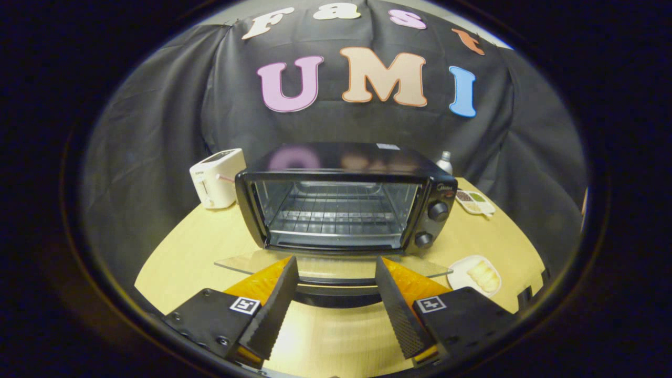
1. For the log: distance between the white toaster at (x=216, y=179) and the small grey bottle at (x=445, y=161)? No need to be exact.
67 cm.
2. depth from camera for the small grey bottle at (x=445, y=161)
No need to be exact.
44 cm.
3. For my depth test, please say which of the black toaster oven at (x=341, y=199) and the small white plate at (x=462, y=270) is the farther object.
The black toaster oven.
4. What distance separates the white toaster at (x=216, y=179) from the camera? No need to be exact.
39 cm.
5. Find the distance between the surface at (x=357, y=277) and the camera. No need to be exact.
28 cm.
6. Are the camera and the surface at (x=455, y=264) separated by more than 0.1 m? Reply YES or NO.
YES.
